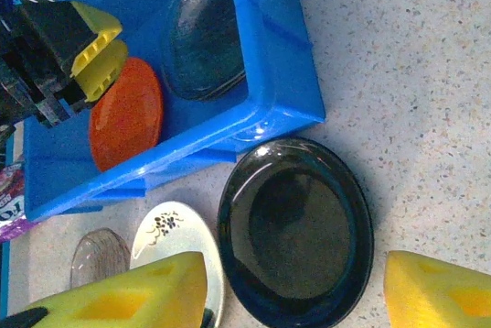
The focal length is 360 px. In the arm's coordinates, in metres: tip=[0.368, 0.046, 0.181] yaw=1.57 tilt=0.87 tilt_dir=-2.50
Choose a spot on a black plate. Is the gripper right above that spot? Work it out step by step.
Black plate: pixel (297, 234)
Where the gripper would land: (449, 231)
Error right in the picture ≈ -0.115 m
Error up in the picture ≈ -0.005 m
Picture right, in the arm's axes = (cos(yaw), sin(yaw)) = (cos(1.57), sin(1.57)) = (0.001, 1.000)
Picture up, in the arm's axes = (-sin(yaw), cos(yaw)) = (-1.000, 0.001)
Move = error right * picture right + error up * picture up = -0.115 * (0.001, 1.000) + (-0.005) * (-1.000, 0.001) = (0.005, -0.115) m
Goal = tip + move = (0.368, 0.046) + (0.005, -0.115) = (0.373, -0.069) m
Length of the move = sqrt(0.005^2 + (-0.115)^2) = 0.115 m
Lined up (within 0.02 m)? 0.115 >= 0.02, so no
